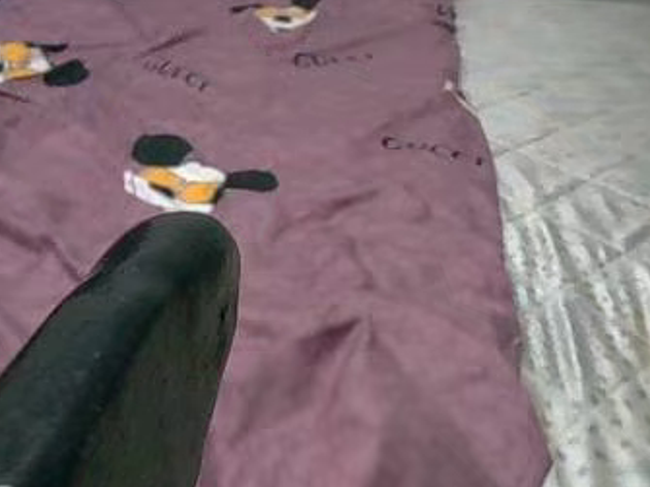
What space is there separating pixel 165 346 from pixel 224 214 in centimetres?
58.2

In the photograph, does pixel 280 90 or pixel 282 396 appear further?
pixel 280 90

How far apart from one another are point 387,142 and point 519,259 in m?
0.195

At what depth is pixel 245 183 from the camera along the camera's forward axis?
704 mm

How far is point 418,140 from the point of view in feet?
2.544

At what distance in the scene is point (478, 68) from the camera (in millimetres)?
1027

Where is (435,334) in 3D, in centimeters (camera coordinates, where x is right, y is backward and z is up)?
(7.1, -50.5, -5.8)

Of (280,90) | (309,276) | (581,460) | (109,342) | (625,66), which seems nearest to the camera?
(109,342)

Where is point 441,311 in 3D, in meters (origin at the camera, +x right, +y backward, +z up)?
(0.079, -0.531, -0.046)

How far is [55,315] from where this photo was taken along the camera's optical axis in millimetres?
79

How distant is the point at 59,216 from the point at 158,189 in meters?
0.082

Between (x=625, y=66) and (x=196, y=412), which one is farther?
(x=625, y=66)

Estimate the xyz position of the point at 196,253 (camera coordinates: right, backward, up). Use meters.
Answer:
(-0.014, -0.094, -0.001)

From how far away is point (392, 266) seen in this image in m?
0.593

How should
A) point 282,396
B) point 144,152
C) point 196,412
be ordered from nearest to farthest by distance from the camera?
point 196,412 < point 282,396 < point 144,152

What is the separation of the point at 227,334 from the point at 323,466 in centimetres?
26.3

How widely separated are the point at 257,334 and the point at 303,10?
680 millimetres

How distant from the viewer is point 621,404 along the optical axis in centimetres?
50.5

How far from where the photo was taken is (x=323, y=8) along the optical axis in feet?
3.574

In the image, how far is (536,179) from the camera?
0.768 metres

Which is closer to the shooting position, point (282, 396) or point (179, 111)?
point (282, 396)

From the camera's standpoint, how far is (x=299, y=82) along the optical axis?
896mm

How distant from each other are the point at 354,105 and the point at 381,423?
1.716 ft
